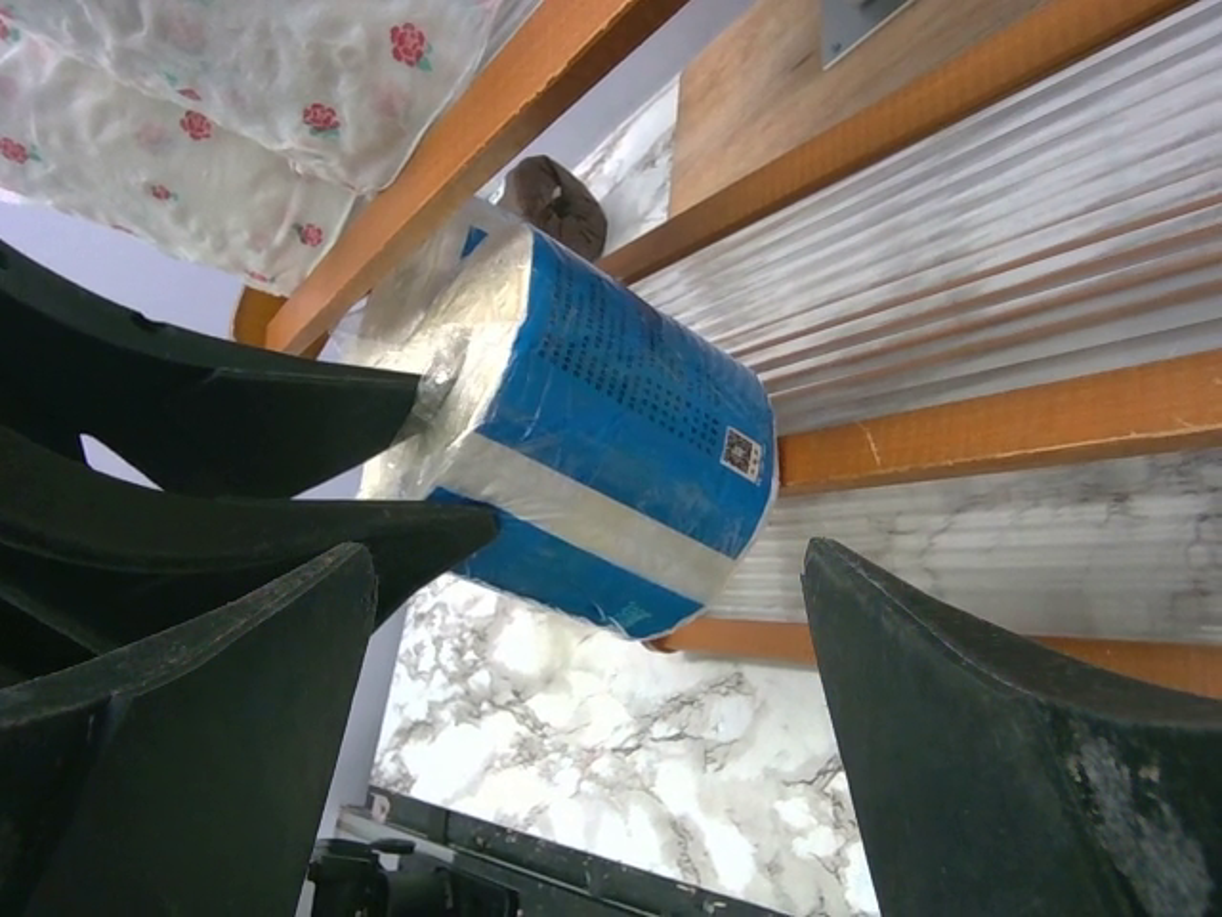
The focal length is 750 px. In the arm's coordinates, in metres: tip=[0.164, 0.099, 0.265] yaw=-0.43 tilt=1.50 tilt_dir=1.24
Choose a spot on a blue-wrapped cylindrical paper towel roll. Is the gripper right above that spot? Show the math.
Blue-wrapped cylindrical paper towel roll: at (617, 440)
Where the gripper would land: (1135, 736)
Offset right in the image: about -0.019 m
Offset up in the image: about 0.049 m
Image right, in the arm's axes = (cos(yaw), sin(yaw)) = (cos(-0.43), sin(-0.43)) = (0.909, -0.417)
Image up, in the arm's axes = (-sin(yaw), cos(yaw)) = (0.417, 0.909)
Move = offset right * image right + offset up * image up = -0.019 * (0.909, -0.417) + 0.049 * (0.417, 0.909) = (0.003, 0.052) m
Target = tip + move = (0.164, 0.099) + (0.003, 0.052) = (0.167, 0.151) m
Length of the move = sqrt(0.003^2 + 0.052^2) = 0.052 m
Lined up (within 0.02 m)? 0.052 >= 0.02, so no
